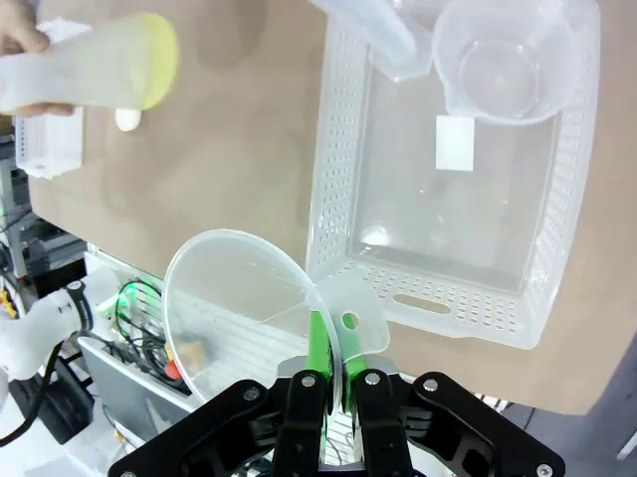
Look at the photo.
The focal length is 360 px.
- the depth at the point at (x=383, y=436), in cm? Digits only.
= 7.8
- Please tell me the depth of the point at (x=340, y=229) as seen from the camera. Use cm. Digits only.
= 36.1
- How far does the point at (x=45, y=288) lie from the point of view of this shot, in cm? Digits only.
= 183.6
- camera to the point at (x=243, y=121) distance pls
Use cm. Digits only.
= 39.7
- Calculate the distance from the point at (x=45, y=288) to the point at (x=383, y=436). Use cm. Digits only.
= 252.0
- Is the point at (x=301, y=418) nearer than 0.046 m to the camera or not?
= No.
